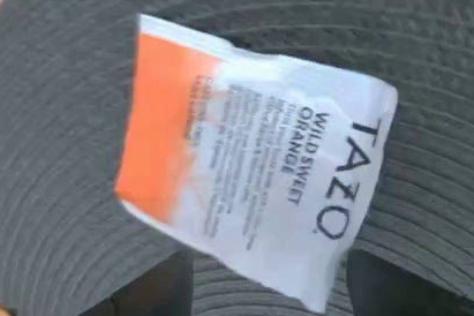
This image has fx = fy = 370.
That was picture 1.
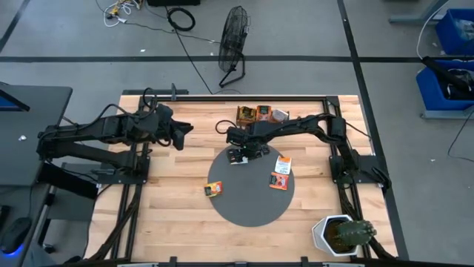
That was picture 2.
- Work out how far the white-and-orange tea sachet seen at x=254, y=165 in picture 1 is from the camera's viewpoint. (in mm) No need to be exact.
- It's roughly 104 millimeters from the lens.
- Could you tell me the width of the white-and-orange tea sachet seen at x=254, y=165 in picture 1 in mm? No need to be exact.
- 76 millimeters, roughly.
